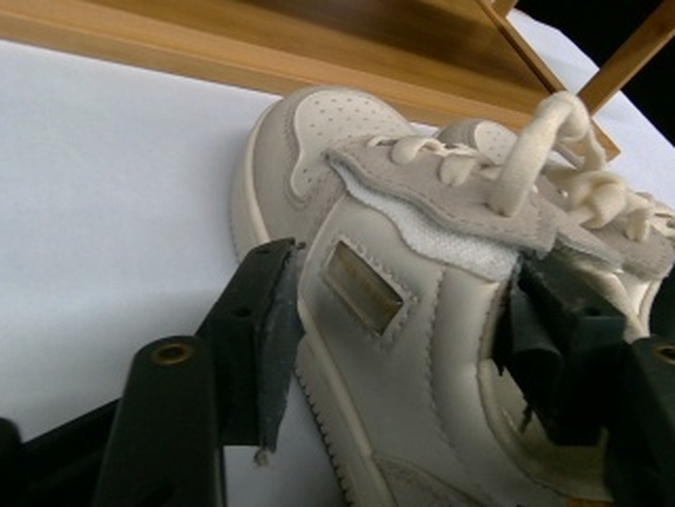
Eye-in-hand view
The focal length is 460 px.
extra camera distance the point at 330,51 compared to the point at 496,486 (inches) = 6.0
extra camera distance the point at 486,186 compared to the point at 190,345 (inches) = 1.6
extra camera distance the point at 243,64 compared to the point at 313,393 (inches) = 2.8
